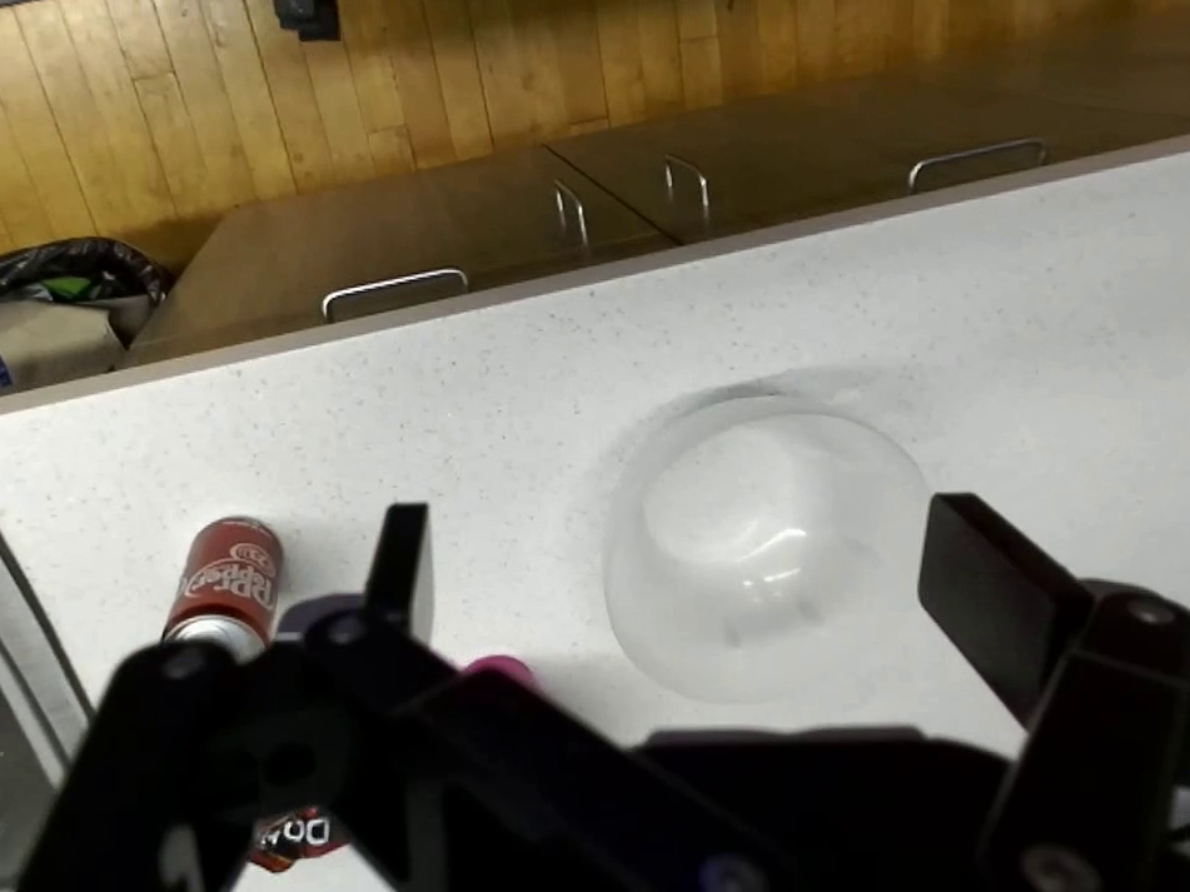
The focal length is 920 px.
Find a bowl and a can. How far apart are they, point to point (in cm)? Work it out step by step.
Bowl: pixel (640, 617), depth ≈ 60.5 cm
Can: pixel (234, 572), depth ≈ 52.6 cm
Offset across the image ≈ 24.7 cm
Depth offset = 60.5 - 52.6 = 7.9 cm
Straight-line distance = sqrt(offset across the image^2 + depth offset^2) = sqrt(24.7^2 + 7.9^2) = 25.9 cm
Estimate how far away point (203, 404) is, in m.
0.53
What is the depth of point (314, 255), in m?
0.86
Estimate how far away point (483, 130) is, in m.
1.27
